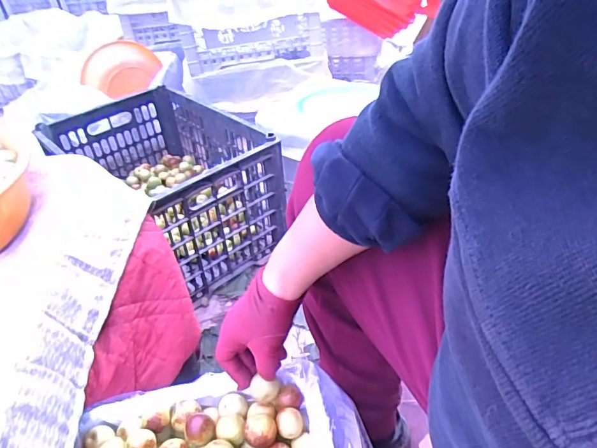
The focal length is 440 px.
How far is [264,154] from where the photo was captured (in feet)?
2.93

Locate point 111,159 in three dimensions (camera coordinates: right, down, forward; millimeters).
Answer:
(-500, -173, 1176)

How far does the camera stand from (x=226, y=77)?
1365 millimetres

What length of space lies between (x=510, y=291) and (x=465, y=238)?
31mm

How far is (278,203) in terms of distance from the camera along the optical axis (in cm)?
99.3

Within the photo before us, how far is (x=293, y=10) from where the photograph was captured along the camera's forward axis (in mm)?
1382

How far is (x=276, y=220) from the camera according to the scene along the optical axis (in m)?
1.02

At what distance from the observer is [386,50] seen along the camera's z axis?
6.243 feet

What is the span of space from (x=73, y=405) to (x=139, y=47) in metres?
1.23

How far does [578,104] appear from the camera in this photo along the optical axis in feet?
0.44

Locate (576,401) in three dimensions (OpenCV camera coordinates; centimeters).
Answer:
(8.4, 5.3, 13.3)

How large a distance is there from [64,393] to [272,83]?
3.837 feet

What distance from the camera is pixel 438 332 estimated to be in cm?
40.0

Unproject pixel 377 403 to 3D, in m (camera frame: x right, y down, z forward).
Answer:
(0.103, 0.235, 0.578)

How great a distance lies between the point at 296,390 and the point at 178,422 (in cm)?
13.2

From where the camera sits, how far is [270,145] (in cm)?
88.8

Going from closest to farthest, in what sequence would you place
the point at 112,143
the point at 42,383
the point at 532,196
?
1. the point at 532,196
2. the point at 42,383
3. the point at 112,143

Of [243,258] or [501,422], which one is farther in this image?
[243,258]

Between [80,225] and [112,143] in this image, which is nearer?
[80,225]

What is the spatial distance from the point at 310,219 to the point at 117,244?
0.30m

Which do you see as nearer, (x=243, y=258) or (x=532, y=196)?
(x=532, y=196)

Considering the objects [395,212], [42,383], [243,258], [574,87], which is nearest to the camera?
[574,87]

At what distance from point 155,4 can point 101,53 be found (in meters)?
0.27
